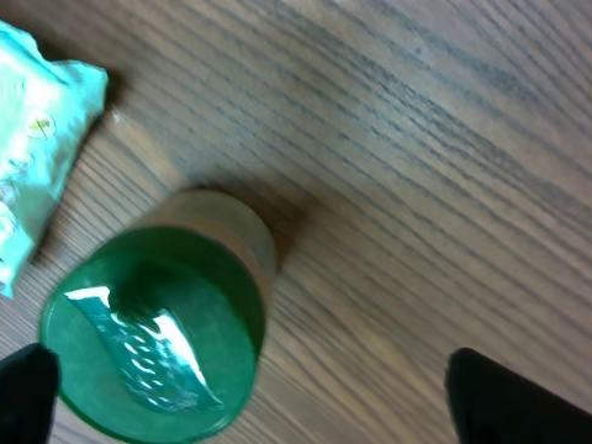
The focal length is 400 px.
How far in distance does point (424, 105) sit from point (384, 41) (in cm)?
3.1

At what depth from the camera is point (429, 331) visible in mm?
202

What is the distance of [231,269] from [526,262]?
0.145 metres

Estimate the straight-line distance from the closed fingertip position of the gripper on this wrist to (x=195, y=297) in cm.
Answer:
2.5

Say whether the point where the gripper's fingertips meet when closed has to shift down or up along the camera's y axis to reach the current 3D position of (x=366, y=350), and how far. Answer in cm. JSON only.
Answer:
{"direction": "down", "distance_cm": 3.1}

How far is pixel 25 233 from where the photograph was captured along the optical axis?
16.7 centimetres

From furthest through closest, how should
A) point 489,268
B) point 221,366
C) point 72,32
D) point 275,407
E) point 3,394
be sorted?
point 275,407
point 489,268
point 72,32
point 221,366
point 3,394

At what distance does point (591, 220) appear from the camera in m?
0.186

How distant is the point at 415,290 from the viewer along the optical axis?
19.6cm

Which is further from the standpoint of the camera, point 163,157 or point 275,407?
point 275,407

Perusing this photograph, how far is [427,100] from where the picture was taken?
6.78 inches

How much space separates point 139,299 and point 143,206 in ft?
0.312

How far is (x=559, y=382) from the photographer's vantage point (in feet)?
0.685

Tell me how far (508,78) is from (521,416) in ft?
0.459

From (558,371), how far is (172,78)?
23.0cm

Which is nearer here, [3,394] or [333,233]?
[3,394]

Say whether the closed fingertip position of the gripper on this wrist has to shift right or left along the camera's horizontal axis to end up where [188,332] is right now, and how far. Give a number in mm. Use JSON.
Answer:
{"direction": "left", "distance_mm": 20}

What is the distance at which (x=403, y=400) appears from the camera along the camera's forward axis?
21.4 centimetres

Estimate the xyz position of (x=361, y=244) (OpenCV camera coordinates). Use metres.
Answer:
(0.030, 0.011, 0.190)

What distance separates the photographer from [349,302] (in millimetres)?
199

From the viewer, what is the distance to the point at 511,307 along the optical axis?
0.198m

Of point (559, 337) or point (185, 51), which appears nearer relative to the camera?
point (185, 51)

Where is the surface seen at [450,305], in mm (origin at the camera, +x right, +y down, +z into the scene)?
(73, 40, 198)

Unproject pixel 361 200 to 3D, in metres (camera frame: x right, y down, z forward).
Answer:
(0.029, -0.010, 0.184)

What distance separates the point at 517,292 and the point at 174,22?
196 millimetres

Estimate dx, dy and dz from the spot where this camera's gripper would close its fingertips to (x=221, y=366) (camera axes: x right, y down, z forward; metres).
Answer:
(-0.012, 0.005, 0.014)

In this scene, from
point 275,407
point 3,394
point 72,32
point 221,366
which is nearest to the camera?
point 3,394
